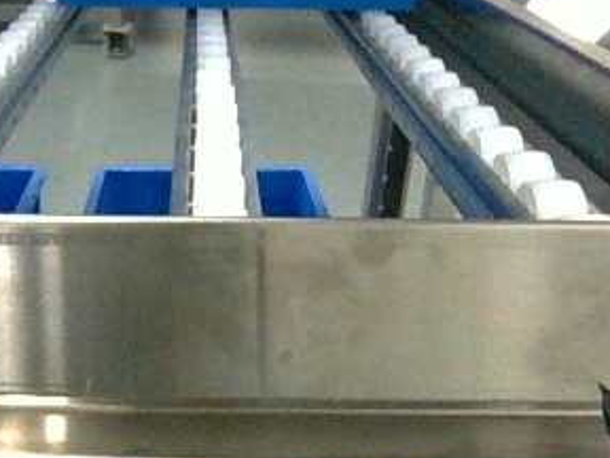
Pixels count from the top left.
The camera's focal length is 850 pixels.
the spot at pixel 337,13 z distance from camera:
77.2 centimeters
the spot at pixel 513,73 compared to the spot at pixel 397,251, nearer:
the spot at pixel 397,251
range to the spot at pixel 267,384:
29.5 centimeters
